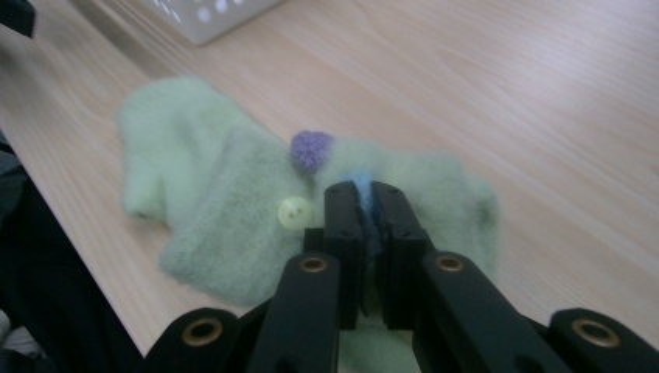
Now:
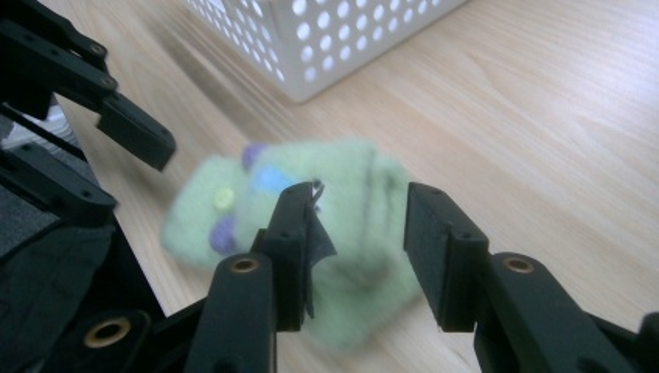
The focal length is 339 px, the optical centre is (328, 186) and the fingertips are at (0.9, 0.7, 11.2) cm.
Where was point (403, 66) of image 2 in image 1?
[296, 12]
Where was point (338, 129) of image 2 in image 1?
[234, 67]
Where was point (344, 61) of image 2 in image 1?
[238, 5]
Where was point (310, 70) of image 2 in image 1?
[203, 11]
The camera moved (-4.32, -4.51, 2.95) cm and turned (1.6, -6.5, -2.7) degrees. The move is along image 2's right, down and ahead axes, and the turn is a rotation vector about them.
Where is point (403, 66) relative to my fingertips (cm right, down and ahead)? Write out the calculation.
Match in image 1: (296, 12)
Lens distortion: small
With the camera's turn undone = (296, 12) rotated by (-1.6, 6.5, 2.7) degrees = (343, 24)
Parallax in x = 343 - 403 = -60 px
Pixels from centre = 343 - 328 = 15 px
Depth = (focal length * move right - pixels from centre * move ahead) / parallax = (339 * (-4.32) - 15 * 2.95) / (-60) = (-1464.48 - 44.25) / (-60) = -1508.73 / (-60) = 25.1 cm
Right of the camera = (x - centre x) * depth / focal length = (403 - 328) * 25.1 / 339 = 5.6 cm
Down from the camera = (y - centre y) * depth / focal length = (66 - 186) * 25.1 / 339 = -8.9 cm
Offset = (right, down, depth) - fingertips = (5.6, -8.9, 25.1) - (0.9, 0.7, 11.2) = (4.7, -9.6, 13.9) cm
Between the fingers? no
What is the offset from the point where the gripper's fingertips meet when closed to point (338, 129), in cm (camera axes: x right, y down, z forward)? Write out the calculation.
Match in image 1: (234, 67)
Lens distortion: small
With the camera's turn undone = (234, 67) rotated by (-1.6, 6.5, 2.7) degrees = (280, 77)
Parallax in x = 280 - 338 = -58 px
Pixels from centre = 280 - 328 = -48 px
Depth = (focal length * move right - pixels from centre * move ahead) / parallax = (339 * (-4.32) - (-48) * 2.95) / (-58) = (-1464.48 - (-141.6)) / (-58) = -1322.88 / (-58) = 22.8 cm
Right of the camera = (x - centre x) * depth / focal length = (338 - 328) * 22.8 / 339 = 0.7 cm
Down from the camera = (y - centre y) * depth / focal length = (129 - 186) * 22.8 / 339 = -3.8 cm
Offset = (right, down, depth) - fingertips = (0.7, -3.8, 22.8) - (0.9, 0.7, 11.2) = (-0.2, -4.5, 11.6) cm
Between the fingers? no
